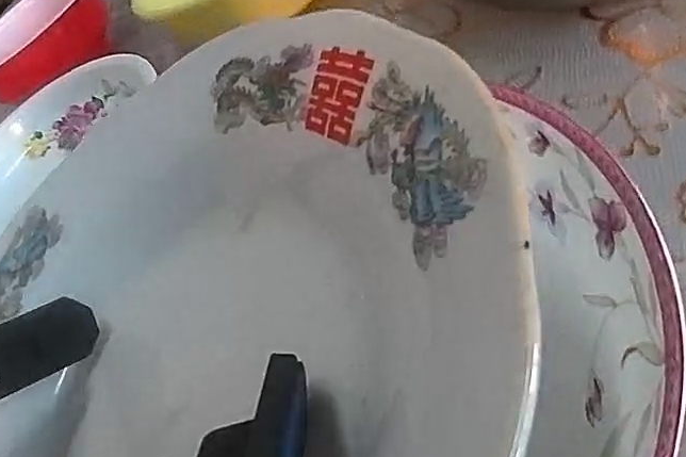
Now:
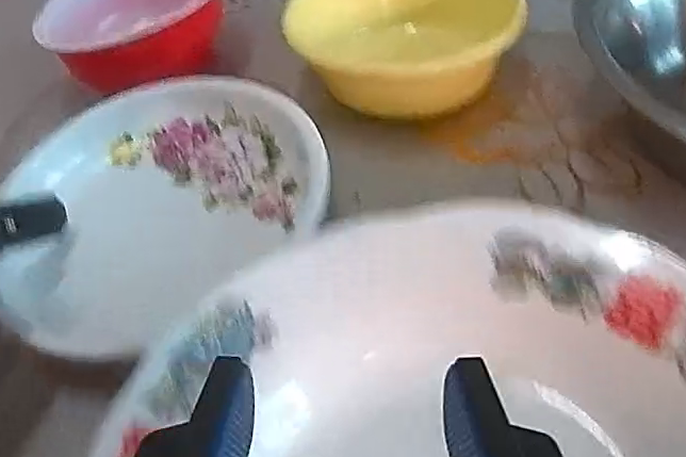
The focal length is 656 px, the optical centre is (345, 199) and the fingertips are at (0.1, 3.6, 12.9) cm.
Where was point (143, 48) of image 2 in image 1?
[38, 58]
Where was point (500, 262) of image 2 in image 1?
[219, 99]
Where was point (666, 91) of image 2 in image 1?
out of view
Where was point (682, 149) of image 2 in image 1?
out of view
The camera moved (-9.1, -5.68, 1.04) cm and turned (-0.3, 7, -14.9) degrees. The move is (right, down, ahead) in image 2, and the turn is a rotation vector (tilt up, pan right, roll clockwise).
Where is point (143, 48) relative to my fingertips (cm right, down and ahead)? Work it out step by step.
Same point in image 1: (38, 58)
Lens distortion: too large to triangulate
Estimated depth ≈ 30.6 cm
Right of the camera ≈ -10.0 cm
Down from the camera ≈ -7.4 cm
Offset = (right, down, depth) - fingertips = (-10.0, -7.4, 30.6) - (0.1, 3.6, 12.9) = (-10.1, -11.0, 17.7) cm
Between the fingers? no
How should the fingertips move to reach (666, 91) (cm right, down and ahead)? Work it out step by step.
Same point in image 1: out of view, so can't triangulate
Estimated depth ≈ 27.2 cm
Right of the camera ≈ 14.7 cm
Down from the camera ≈ -4.9 cm
Offset = (right, down, depth) - fingertips = (14.7, -4.9, 27.2) - (0.1, 3.6, 12.9) = (14.6, -8.5, 14.3) cm
Between the fingers? no
